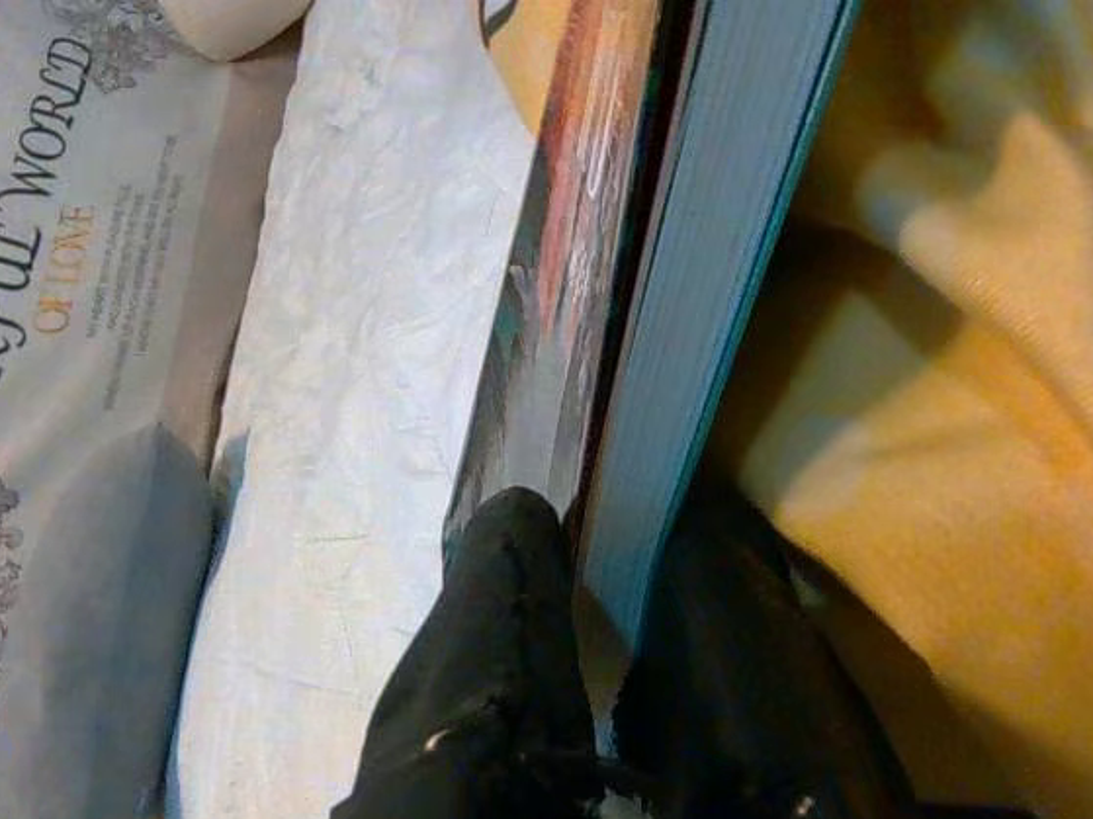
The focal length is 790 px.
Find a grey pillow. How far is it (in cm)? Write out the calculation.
Pixel: (98, 636)
Endpoints: (9, 654), (177, 689)
Size in the image = √((177 − 9)² + (689 − 654)²) = 172 px
True size ≈ 14.4 cm
Distance = focal length × true size ÷ size in the image = 790 × 14.4 ÷ 172 = 66.1 cm
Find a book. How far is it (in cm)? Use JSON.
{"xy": [685, 102], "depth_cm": 5.8}
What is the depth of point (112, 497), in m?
0.687
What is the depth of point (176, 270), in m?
1.000
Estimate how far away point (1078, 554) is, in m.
0.064
